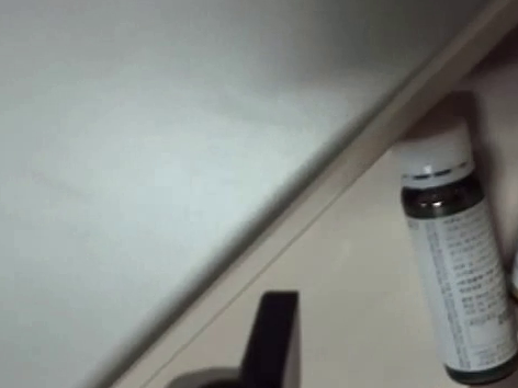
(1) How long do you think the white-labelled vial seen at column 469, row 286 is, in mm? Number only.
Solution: 73
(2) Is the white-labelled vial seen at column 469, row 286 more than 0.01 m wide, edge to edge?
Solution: yes
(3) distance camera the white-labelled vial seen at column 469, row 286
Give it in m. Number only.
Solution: 0.223
